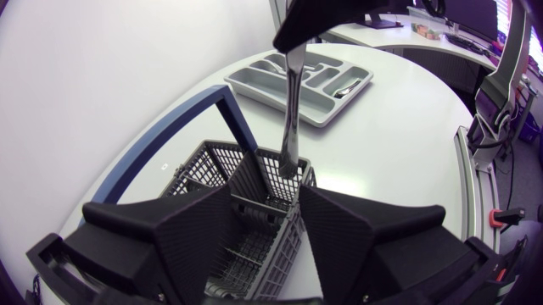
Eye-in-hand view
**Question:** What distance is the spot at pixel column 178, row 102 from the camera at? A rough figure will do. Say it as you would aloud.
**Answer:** sixty-five centimetres

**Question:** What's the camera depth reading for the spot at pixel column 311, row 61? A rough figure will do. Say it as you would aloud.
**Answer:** sixty-one centimetres

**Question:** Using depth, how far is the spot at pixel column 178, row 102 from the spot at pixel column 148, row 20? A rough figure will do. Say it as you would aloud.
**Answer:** thirty-four centimetres

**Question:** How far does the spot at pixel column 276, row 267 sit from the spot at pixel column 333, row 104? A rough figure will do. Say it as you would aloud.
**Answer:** thirty-five centimetres

